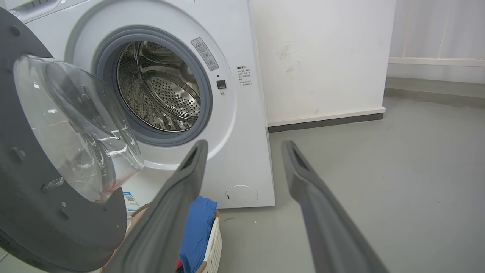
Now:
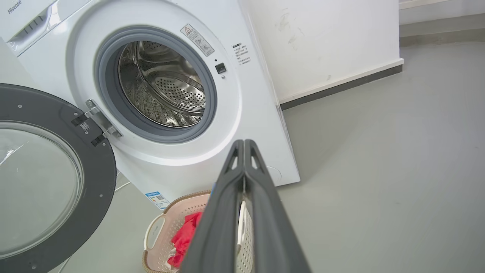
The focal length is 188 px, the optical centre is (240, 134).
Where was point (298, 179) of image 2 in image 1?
[273, 203]
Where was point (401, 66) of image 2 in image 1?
[381, 114]
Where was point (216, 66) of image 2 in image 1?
[218, 82]
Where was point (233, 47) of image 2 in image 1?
[237, 69]
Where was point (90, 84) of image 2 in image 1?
[86, 70]
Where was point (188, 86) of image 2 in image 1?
[182, 91]
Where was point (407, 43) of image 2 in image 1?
[390, 94]
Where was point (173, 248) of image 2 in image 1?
hidden
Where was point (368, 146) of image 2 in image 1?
[343, 183]
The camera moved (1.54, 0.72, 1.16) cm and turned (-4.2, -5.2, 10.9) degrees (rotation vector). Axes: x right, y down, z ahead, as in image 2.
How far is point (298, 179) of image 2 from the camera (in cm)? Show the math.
Same point in image 1: (273, 203)
Lens distortion: small
Without the rotation = (273, 203) rotated by (4.2, 5.2, -10.9) degrees = (301, 180)
Disparity in x = 301 - 298 = 3 px, too small to triangulate
Depth by eye: about 65.2 cm
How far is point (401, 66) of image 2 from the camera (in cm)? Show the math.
Same point in image 1: (381, 114)
Lens distortion: too large to triangulate
Depth by eye: about 96.8 cm
